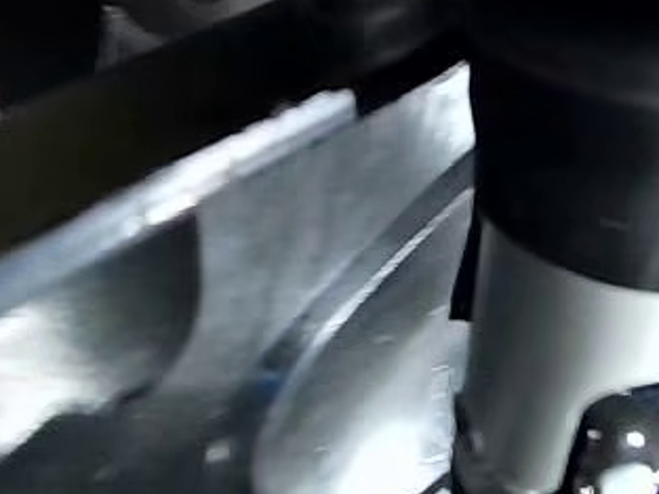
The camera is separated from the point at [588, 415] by 90 mm.
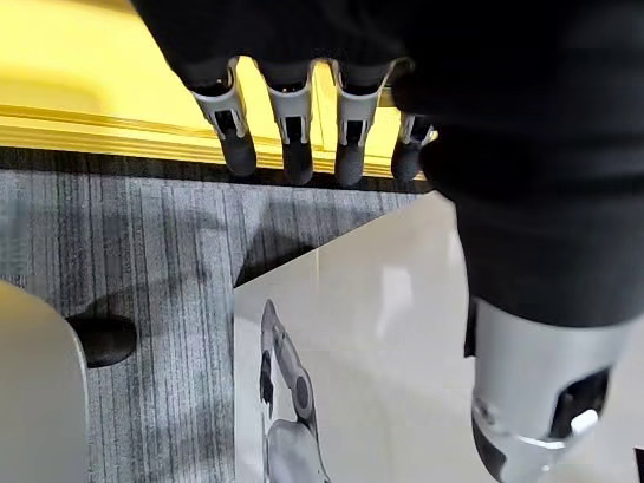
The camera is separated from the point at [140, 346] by 519 mm.
